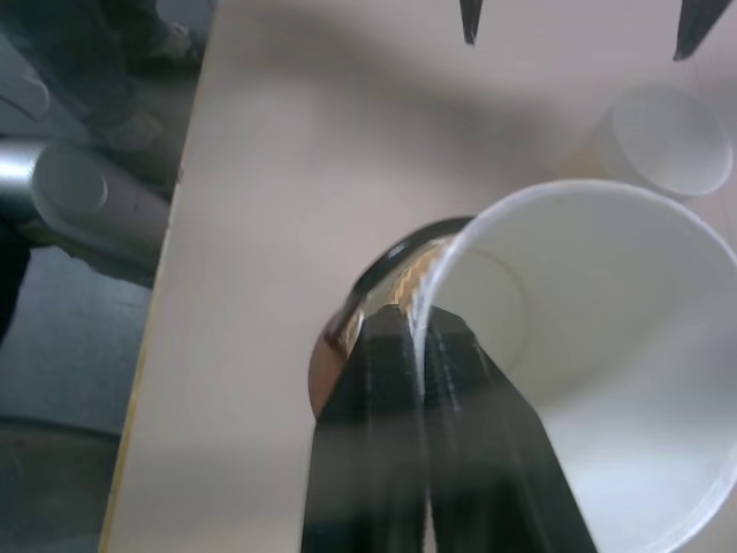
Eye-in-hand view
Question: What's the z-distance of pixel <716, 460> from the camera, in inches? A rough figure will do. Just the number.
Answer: 3

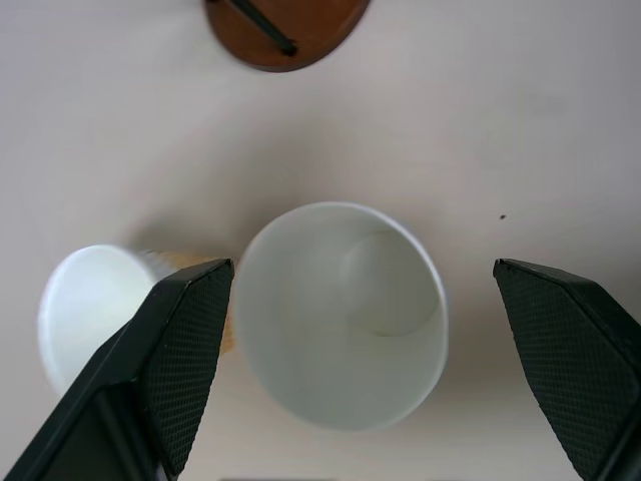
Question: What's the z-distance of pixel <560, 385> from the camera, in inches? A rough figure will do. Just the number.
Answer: 3

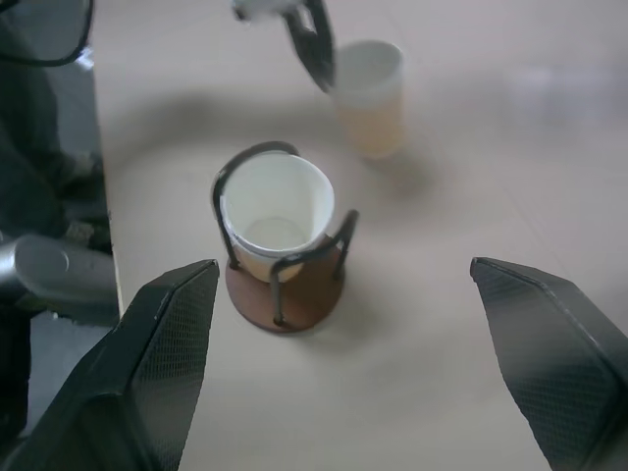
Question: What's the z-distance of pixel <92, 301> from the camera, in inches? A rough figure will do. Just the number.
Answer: 19

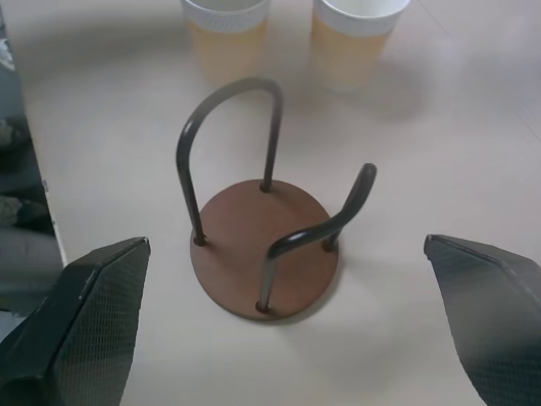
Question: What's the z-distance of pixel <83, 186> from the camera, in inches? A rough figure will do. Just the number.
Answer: 12

